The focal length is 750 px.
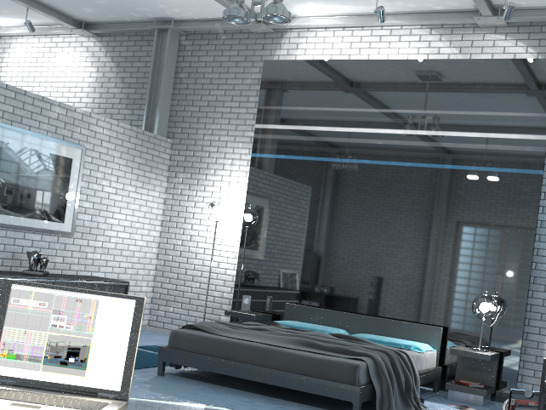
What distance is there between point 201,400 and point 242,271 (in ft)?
11.0

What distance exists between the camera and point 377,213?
8272 mm

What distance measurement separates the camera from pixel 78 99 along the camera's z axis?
10.8m

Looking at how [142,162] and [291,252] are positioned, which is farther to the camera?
[142,162]

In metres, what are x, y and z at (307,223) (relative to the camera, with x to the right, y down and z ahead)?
(0.40, 0.21, 8.67)

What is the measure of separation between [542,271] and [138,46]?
6.04m

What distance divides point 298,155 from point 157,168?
77.3 inches

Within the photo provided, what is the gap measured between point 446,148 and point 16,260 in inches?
182

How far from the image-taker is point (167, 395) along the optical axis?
5.76 m

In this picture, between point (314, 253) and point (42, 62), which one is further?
point (42, 62)

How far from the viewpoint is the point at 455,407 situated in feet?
22.1

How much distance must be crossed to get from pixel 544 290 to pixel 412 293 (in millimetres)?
1343

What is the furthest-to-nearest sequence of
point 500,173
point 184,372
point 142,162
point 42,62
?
point 42,62 > point 142,162 > point 500,173 > point 184,372

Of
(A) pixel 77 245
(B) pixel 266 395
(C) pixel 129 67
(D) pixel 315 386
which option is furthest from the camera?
(C) pixel 129 67

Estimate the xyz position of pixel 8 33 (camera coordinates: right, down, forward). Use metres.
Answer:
(-3.83, -2.47, 11.25)

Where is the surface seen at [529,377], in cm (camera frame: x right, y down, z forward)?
(259, 174, 743)

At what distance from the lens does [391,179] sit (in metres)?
8.25

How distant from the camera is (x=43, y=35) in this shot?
36.9ft

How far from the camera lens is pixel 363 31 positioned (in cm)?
879

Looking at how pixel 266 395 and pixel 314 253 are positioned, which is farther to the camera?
pixel 314 253

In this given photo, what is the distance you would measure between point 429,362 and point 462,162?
213 centimetres

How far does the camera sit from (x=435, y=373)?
7.43 m

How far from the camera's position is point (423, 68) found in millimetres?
8225
